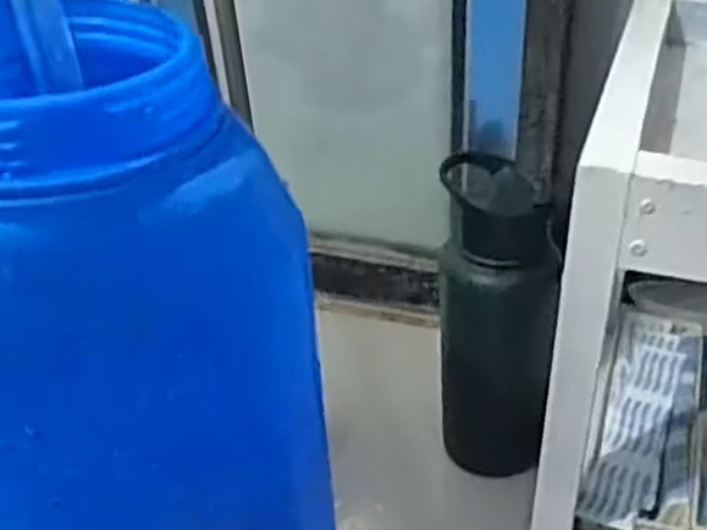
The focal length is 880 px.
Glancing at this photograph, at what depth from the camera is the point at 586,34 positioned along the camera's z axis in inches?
28.32

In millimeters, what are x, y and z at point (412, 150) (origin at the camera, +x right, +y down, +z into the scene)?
(54, -98, 793)

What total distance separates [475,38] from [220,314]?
0.433m

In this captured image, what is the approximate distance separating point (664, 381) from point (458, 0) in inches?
13.44

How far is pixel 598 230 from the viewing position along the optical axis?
0.410 meters

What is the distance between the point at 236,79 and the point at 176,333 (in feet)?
0.897

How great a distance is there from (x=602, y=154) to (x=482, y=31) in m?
0.356

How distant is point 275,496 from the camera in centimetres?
46.0

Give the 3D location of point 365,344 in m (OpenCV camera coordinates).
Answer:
(0.014, 0.075, 0.831)

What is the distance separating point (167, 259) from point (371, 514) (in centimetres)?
46.7

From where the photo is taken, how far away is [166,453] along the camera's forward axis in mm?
424

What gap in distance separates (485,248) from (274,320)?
242mm

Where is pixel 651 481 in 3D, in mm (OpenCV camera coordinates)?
(205, 150, 575)

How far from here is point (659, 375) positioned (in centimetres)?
66.4

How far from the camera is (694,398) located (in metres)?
0.645

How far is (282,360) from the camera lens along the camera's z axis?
1.372ft

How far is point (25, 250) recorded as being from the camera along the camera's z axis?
1.125 ft

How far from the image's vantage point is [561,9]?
68.4cm
